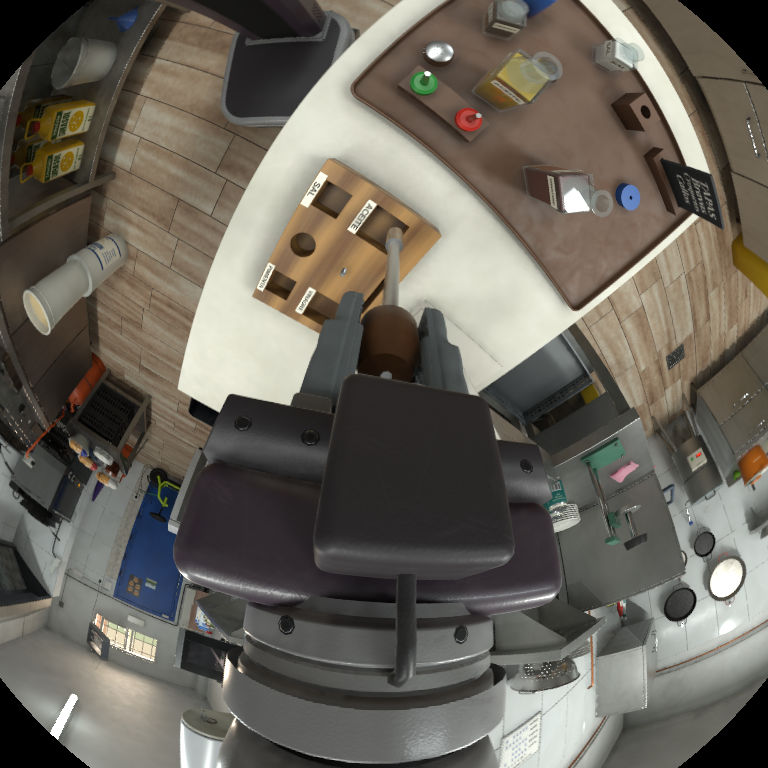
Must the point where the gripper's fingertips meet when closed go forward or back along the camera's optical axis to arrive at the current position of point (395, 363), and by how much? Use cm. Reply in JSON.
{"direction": "back", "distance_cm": 3.5}

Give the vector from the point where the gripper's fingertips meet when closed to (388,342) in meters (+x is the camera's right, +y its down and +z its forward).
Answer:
(-0.001, 0.017, -0.035)

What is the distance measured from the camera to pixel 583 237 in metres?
0.297

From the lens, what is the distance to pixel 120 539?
236.9 cm

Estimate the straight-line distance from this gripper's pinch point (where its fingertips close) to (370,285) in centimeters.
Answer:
21.5

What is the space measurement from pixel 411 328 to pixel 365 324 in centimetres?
2.1

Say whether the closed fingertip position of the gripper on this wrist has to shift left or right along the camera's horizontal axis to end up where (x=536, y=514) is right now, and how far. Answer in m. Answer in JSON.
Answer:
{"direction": "right", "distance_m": 0.038}

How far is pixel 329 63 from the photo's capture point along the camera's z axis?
47.3cm

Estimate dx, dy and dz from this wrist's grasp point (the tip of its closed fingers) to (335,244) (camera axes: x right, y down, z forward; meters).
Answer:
(-0.060, -0.129, 0.157)

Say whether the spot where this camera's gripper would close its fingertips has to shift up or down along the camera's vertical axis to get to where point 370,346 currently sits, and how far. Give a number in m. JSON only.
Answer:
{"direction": "down", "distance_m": 0.018}

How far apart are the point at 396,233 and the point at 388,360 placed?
0.184 meters

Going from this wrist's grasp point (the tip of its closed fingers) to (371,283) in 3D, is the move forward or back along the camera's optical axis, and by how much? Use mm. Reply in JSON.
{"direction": "forward", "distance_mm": 193}

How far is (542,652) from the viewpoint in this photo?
462mm

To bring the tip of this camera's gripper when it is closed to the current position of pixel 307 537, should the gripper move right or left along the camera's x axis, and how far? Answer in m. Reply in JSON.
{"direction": "left", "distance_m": 0.018}

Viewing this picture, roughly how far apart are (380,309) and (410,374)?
3.6 centimetres

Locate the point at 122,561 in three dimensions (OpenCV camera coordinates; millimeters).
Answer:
(-3467, 2353, 2215)

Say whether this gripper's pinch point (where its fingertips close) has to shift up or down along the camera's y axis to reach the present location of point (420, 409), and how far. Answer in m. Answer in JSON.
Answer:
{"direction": "down", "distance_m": 0.039}

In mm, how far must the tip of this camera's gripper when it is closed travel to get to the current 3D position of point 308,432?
99

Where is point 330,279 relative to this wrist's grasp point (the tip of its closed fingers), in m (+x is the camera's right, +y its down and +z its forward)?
(-0.070, -0.097, 0.190)

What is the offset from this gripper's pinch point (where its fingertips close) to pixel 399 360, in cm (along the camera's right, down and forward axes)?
(0.4, 2.4, -3.5)
